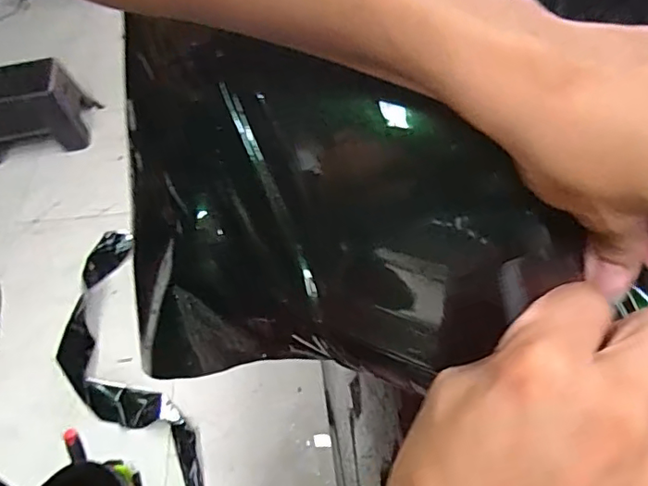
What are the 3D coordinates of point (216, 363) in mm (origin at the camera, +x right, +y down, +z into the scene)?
(-59, 66, 303)

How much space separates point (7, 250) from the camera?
183.6cm

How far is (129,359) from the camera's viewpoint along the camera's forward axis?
1546 mm

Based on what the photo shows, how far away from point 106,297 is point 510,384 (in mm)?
1684

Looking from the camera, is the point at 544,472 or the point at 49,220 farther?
the point at 49,220

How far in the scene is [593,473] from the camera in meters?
0.142

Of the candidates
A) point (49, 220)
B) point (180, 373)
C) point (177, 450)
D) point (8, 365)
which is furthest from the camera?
point (49, 220)

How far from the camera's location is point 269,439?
1.407 m

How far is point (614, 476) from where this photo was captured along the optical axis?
142mm

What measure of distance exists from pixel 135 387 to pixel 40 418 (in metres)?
0.247

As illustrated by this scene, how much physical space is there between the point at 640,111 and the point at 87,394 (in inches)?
62.71

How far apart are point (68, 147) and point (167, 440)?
1.238 m

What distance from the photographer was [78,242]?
1823 mm

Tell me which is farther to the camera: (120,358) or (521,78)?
(120,358)

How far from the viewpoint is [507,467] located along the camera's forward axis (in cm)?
14.7

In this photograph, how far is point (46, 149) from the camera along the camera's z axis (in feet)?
6.789

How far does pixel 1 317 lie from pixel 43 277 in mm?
172

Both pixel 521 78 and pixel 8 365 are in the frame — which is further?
pixel 8 365

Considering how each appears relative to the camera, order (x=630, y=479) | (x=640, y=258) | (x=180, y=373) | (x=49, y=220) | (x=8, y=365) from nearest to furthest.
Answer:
(x=630, y=479) < (x=640, y=258) < (x=180, y=373) < (x=8, y=365) < (x=49, y=220)

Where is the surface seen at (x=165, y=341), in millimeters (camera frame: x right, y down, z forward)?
(-86, 53, 299)

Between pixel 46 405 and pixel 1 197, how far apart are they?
0.888 metres

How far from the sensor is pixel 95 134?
6.808ft

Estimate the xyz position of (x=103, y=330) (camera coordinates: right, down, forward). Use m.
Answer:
(-0.644, 0.254, 1.600)
